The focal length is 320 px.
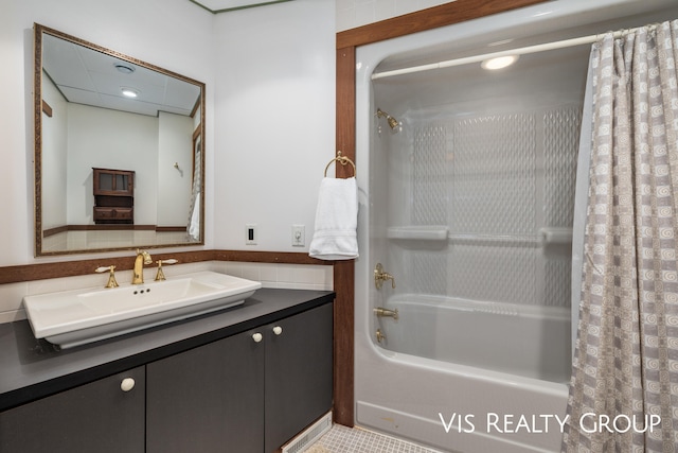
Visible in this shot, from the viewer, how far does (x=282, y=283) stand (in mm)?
1770

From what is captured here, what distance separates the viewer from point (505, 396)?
4.44ft

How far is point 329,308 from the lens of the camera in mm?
1650

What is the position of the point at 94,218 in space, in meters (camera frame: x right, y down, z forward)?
(-1.07, -0.04, 1.41)

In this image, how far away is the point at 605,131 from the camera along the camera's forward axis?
120 centimetres

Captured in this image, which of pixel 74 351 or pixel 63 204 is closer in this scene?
pixel 74 351

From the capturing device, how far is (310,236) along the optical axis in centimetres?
174

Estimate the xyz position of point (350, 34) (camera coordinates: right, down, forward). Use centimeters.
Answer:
(6, -97, 163)

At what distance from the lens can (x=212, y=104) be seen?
6.20 ft

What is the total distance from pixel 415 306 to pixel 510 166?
1.06m

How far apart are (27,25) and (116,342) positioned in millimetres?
1256

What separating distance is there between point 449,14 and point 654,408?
1702mm

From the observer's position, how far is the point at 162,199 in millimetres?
1641

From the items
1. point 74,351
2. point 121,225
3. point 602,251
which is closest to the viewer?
point 74,351

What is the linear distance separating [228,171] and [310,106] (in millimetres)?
612

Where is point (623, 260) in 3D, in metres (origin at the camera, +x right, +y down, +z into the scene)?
(1.03, 0.12, 1.16)

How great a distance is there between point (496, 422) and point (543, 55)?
1795mm

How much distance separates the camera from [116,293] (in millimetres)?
1353

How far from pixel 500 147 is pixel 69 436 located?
7.55 feet

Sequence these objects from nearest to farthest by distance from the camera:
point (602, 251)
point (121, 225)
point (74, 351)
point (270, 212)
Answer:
point (74, 351) < point (602, 251) < point (121, 225) < point (270, 212)

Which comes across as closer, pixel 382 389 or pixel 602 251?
pixel 602 251

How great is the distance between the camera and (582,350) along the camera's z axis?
4.05 ft
